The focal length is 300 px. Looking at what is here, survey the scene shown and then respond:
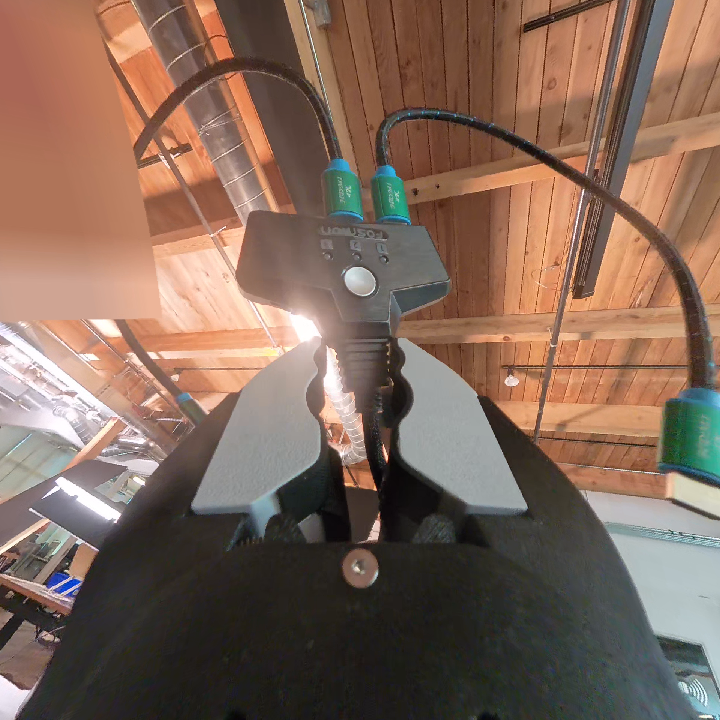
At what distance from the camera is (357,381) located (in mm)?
127

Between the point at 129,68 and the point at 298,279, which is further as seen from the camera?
the point at 129,68

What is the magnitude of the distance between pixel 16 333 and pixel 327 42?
467.9cm

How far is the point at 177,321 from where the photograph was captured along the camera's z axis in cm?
405.2

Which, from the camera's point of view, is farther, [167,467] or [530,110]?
[530,110]

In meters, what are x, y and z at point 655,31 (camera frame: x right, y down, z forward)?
(1.203, -1.337, 1.230)

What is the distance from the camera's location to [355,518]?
776 millimetres

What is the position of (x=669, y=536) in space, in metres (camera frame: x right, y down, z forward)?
(3.586, 2.046, 3.495)

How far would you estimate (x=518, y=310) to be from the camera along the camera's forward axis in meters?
2.692

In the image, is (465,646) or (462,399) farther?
(462,399)

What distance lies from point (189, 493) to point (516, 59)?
2.487m

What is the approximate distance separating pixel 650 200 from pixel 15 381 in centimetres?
819.8

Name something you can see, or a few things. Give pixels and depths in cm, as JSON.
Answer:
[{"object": "black HDMI switch", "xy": [342, 257], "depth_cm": 13.4}]

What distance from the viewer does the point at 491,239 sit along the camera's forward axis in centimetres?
233.1

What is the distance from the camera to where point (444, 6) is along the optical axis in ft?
5.231

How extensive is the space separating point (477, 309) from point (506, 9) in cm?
185.3

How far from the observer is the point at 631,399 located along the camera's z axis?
303.9 centimetres

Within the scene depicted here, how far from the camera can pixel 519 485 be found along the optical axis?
68 millimetres
